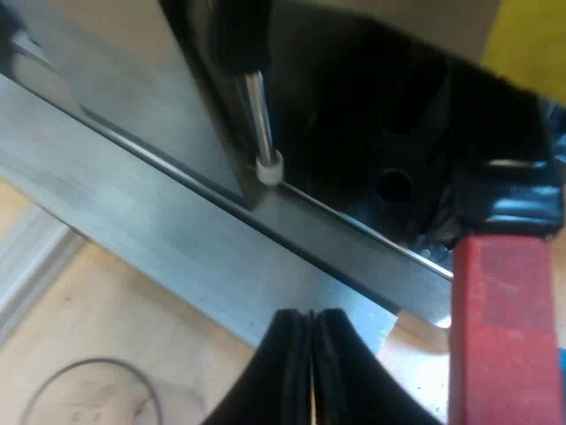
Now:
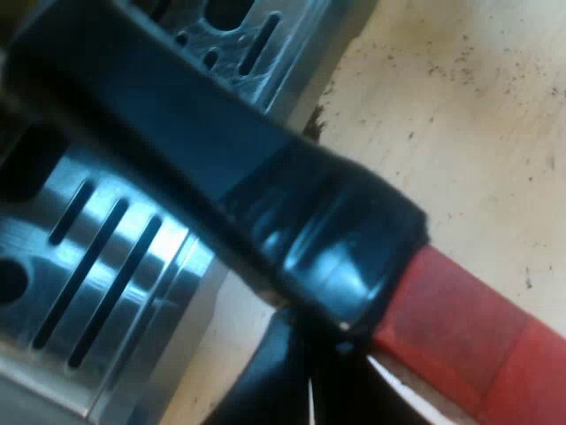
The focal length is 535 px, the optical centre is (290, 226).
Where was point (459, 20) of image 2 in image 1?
out of view
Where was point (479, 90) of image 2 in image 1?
out of view
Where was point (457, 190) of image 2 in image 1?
out of view
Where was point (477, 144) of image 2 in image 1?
out of view
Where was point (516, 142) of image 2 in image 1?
out of view
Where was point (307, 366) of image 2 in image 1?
on the gripper
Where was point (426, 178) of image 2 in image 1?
out of view
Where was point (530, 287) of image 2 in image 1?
out of view
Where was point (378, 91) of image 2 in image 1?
out of view
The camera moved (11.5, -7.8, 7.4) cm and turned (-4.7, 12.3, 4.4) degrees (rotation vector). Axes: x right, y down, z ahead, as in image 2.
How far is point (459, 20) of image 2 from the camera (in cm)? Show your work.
Match in image 1: out of view, so can't triangulate
Depth by eye ≈ 34.0 cm
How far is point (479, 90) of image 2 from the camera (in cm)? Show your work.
Match in image 1: out of view, so can't triangulate
Depth by eye ≈ 32.9 cm
